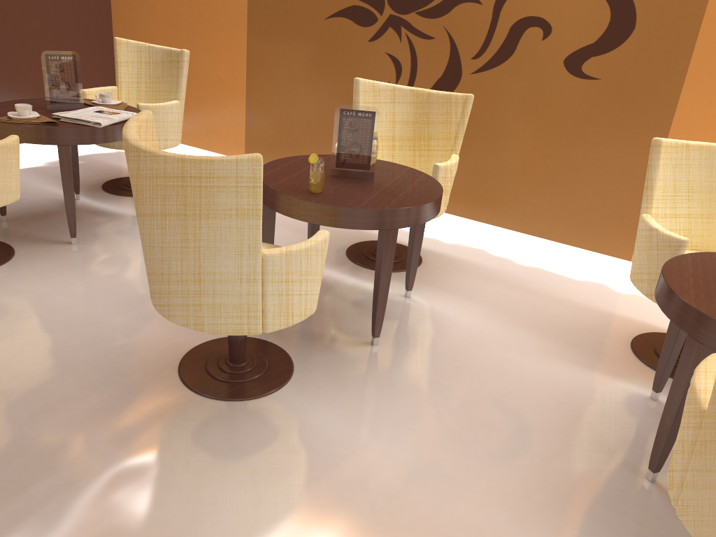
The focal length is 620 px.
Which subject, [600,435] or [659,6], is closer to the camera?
[600,435]

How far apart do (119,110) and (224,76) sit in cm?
152

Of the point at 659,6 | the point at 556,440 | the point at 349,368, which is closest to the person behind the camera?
the point at 556,440

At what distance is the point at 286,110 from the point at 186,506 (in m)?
3.53

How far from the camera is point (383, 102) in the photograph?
380 cm

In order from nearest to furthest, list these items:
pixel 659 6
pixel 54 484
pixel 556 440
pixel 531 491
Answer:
pixel 54 484 < pixel 531 491 < pixel 556 440 < pixel 659 6

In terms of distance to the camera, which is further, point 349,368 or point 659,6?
point 659,6

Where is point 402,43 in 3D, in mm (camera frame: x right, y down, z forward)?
(301, -1527, 4198)

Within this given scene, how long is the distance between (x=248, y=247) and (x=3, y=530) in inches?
42.3

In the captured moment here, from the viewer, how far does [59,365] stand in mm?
2513

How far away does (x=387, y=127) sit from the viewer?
3.85 metres

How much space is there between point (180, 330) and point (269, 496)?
111 cm

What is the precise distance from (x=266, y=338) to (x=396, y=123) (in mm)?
1708

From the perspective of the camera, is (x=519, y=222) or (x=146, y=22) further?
(x=146, y=22)

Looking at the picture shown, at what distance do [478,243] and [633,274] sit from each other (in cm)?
140

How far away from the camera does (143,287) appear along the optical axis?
3.19m

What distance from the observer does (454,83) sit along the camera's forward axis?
411 cm

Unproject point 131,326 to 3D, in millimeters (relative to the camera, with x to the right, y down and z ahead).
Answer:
(-1036, 267, 2832)

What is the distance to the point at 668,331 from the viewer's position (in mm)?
2563

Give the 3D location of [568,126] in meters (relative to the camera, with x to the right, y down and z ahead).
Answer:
(1.30, -0.88, 3.83)

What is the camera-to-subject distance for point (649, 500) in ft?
6.96

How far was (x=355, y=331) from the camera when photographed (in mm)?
2980

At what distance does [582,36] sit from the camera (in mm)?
3635
